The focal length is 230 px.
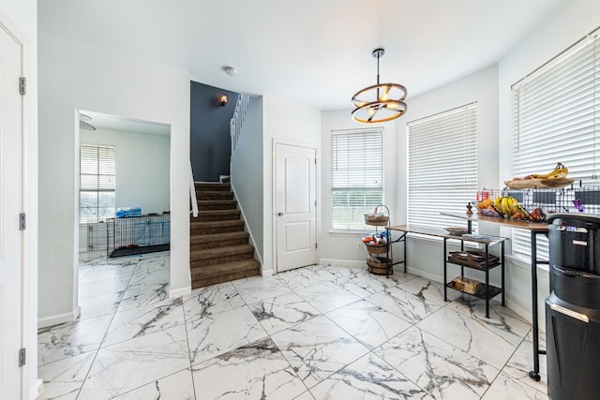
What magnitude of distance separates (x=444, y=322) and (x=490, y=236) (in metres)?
1.19

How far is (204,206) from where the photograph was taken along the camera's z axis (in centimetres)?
453

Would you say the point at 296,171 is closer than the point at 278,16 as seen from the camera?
No

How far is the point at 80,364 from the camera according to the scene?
171cm

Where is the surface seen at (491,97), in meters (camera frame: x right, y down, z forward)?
(2.32, -1.24, 2.74)

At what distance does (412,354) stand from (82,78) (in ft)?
13.4

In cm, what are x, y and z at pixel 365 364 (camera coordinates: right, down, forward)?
(49, 124, 170)

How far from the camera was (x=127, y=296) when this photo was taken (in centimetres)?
287

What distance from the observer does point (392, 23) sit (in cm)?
206

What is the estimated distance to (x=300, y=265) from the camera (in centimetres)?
397

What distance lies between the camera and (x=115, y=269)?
12.7ft

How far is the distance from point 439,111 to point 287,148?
91.7 inches

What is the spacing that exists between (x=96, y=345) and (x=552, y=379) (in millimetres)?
3247

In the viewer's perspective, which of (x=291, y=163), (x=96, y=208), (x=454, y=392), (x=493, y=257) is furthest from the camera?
(x=96, y=208)

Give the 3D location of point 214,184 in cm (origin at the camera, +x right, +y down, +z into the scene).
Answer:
(-202, -38, 534)

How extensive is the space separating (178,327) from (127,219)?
3.86m

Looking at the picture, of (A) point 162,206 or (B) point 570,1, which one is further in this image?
(A) point 162,206

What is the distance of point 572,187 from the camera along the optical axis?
1.85 m

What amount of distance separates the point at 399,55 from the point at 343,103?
4.49 feet

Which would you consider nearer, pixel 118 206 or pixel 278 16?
pixel 278 16

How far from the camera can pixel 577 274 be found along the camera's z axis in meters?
1.20

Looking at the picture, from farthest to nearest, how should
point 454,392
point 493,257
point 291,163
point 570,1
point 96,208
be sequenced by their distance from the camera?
point 96,208, point 291,163, point 493,257, point 570,1, point 454,392

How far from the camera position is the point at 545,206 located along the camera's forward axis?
2082 millimetres
